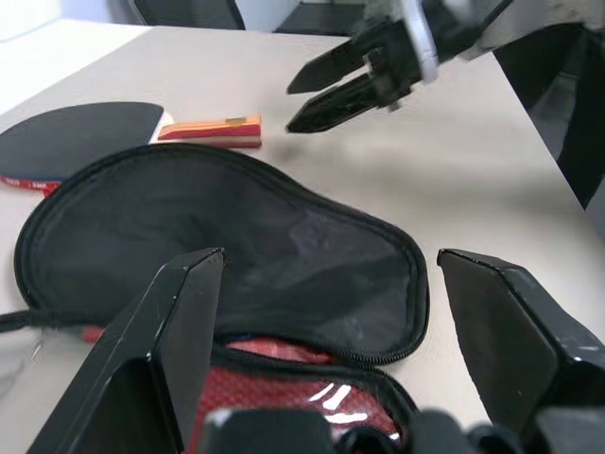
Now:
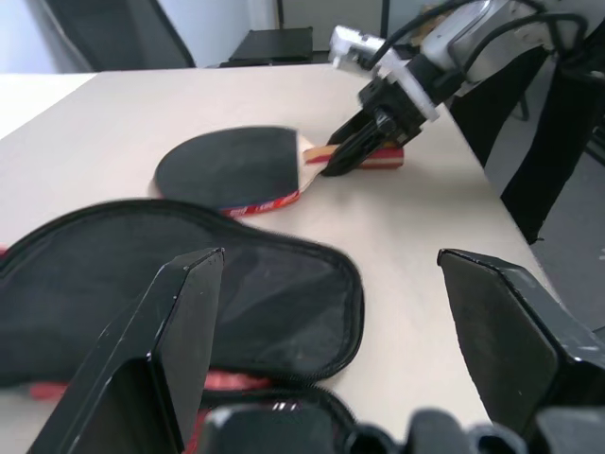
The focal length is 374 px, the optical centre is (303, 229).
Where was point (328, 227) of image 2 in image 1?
[391, 204]
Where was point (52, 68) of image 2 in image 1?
[105, 19]
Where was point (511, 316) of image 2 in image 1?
on the gripper
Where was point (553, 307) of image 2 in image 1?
on the gripper
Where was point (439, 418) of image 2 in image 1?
on the gripper
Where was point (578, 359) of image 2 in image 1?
on the gripper
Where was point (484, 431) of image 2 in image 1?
on the gripper
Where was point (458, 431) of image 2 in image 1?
on the gripper
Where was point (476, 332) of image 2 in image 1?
on the gripper
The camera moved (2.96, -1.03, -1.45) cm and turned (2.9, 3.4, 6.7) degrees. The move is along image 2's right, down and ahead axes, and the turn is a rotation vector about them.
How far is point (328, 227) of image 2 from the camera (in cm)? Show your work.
Match in image 1: (391, 204)
Lens distortion: small
With the camera's turn undone = (391, 204) rotated by (-2.9, -3.4, -6.7) degrees = (365, 214)
Parallax in x = 365 − 328 = 37 px
Pixels from centre = 365 − 303 = 62 px
Depth = (focal length × move right − pixels from centre × move ahead) / parallax = (374 × 2.96 − 62 × (-1.45)) / 37 = (1107.04 − (-89.9)) / 37 = 1196.94 / 37 = 32.3 cm
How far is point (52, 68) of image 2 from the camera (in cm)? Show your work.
Match in image 1: (105, 19)
Lens distortion: too large to triangulate
Depth by eye ≈ 95.9 cm
